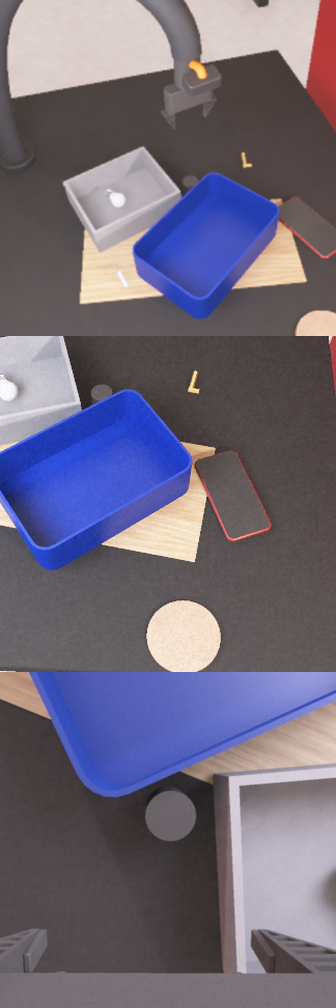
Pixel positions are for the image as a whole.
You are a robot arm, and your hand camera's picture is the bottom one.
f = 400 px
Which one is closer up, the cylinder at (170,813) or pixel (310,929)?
The cylinder at (170,813)
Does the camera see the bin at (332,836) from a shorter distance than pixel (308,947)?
Nope
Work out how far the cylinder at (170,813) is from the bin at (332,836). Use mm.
Roughly 141 mm
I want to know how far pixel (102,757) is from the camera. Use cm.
Roughly 30.2 cm
